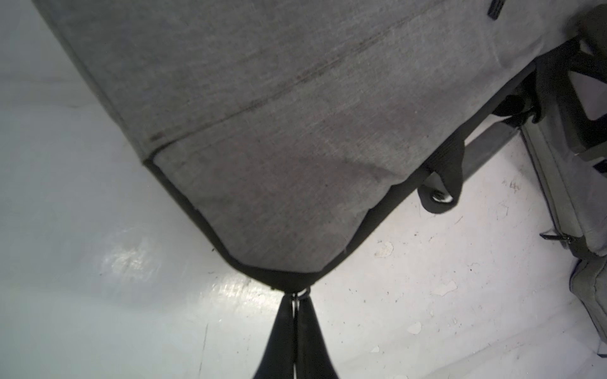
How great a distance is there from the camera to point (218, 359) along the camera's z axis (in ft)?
0.435

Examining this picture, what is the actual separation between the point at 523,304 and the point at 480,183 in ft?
0.579

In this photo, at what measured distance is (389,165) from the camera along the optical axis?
0.384ft

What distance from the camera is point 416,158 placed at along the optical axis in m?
0.123

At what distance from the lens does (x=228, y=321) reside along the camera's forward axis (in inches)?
5.24

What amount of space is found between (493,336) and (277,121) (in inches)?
13.07

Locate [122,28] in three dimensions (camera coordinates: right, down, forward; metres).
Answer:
(-0.075, -0.062, 0.089)

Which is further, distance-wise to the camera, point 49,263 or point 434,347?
point 434,347

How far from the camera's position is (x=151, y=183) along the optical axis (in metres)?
0.111

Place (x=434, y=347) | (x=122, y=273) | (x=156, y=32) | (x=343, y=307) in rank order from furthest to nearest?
(x=434, y=347) → (x=343, y=307) → (x=122, y=273) → (x=156, y=32)

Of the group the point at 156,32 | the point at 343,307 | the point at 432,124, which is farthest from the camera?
the point at 343,307

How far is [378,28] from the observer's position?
12.0 centimetres

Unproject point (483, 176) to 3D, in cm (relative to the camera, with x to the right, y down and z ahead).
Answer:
(18.4, -1.0, 21.3)

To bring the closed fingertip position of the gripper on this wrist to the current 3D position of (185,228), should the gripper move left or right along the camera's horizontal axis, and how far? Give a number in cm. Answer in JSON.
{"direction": "left", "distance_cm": 6.5}

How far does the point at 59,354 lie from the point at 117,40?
0.143 metres

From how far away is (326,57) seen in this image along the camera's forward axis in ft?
0.361

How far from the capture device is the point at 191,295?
0.124 metres

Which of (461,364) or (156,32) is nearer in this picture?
(156,32)

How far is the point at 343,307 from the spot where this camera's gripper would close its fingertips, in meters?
0.085

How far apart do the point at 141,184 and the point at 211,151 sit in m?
0.043

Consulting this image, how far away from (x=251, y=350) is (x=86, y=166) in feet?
0.447

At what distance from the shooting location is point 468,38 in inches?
5.91

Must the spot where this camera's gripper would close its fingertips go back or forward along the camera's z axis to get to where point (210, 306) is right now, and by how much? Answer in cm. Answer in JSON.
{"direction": "forward", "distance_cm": 3.3}

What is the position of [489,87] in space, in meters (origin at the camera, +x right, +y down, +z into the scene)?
(0.139, -0.069, 0.155)

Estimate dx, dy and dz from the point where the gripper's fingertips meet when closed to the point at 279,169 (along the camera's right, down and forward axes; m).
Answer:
(-0.010, -0.059, 0.010)

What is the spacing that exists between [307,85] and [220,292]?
123 millimetres
